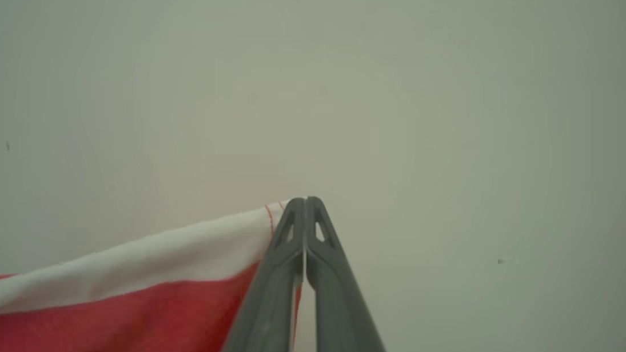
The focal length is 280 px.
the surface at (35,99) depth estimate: 0.31 meters
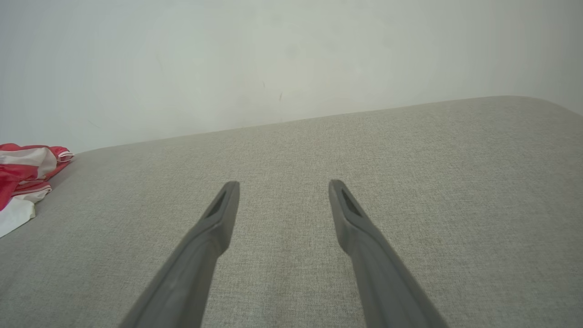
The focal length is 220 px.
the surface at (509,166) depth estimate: 0.22 meters
